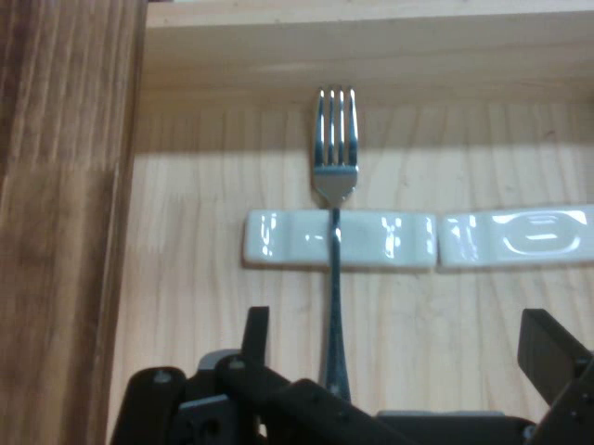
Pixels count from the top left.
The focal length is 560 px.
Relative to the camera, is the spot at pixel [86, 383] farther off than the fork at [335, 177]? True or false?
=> false
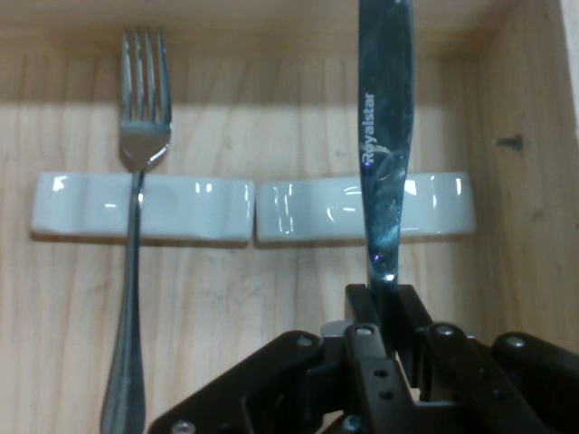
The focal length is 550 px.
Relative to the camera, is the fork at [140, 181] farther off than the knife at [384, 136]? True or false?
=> true
